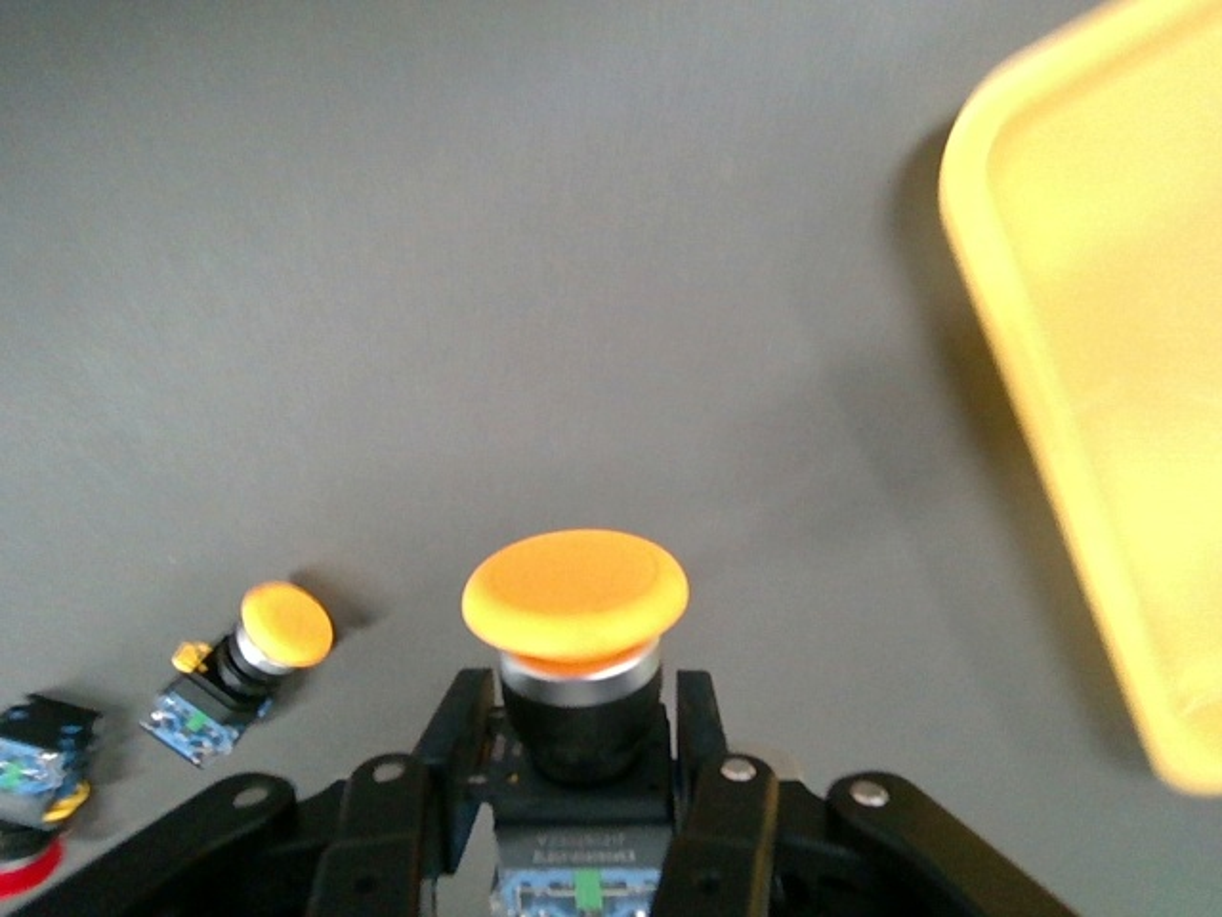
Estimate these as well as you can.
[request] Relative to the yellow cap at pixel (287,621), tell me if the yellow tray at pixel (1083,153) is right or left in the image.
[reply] right
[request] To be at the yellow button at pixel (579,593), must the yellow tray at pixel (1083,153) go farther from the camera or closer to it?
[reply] closer
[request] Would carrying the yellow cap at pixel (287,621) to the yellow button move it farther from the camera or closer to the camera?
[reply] closer
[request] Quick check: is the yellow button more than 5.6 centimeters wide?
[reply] nope
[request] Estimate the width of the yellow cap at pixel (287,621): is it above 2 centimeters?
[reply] yep
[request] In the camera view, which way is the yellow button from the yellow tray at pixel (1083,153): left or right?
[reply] left
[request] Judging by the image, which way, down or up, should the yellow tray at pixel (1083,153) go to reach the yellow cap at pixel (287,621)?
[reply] down
